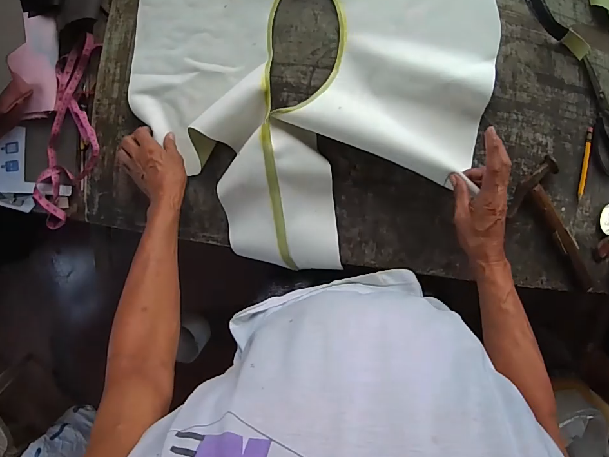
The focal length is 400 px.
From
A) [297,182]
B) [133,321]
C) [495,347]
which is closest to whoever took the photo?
[133,321]

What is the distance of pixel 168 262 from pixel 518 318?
431 millimetres

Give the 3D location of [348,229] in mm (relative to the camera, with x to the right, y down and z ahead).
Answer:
(64, 2, 584)

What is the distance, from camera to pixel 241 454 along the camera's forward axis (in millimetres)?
219

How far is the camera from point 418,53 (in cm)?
51.7

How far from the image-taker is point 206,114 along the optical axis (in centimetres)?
49.6

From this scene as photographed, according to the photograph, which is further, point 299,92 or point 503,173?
point 299,92

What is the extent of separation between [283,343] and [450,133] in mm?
383

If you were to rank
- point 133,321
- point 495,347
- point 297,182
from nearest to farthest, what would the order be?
point 133,321
point 495,347
point 297,182

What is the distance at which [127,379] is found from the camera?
0.32 m

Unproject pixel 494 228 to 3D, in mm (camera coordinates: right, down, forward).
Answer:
(230, 2, 439)

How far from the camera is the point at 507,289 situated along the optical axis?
435mm

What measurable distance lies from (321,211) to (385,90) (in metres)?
0.20

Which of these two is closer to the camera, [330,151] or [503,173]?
[503,173]

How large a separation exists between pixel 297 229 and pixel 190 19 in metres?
0.37

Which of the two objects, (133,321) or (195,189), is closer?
(133,321)

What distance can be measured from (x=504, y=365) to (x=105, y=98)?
70.0cm

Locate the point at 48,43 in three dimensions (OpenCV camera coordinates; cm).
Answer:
(-46.3, -33.5, 55.0)

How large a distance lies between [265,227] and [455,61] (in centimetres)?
37.5

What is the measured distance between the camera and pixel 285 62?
547 mm

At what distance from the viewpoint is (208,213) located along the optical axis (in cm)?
59.5

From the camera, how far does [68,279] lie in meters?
1.54

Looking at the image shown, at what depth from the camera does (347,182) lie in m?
0.57
